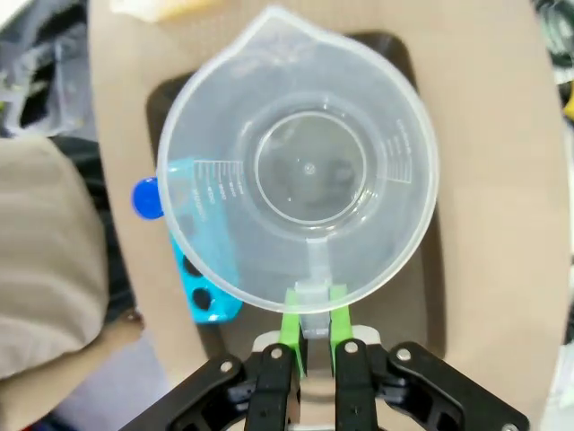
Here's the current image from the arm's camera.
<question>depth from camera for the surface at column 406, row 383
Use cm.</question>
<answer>9.1 centimeters</answer>
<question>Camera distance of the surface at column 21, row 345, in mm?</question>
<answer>288 millimeters</answer>
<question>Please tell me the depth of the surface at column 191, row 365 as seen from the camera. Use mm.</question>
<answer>409 millimeters</answer>
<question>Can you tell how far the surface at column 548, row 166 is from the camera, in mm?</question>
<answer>310 millimeters</answer>
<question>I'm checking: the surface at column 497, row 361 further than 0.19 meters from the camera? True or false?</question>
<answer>true</answer>
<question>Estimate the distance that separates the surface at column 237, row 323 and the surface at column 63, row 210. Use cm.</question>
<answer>28.8 centimeters</answer>
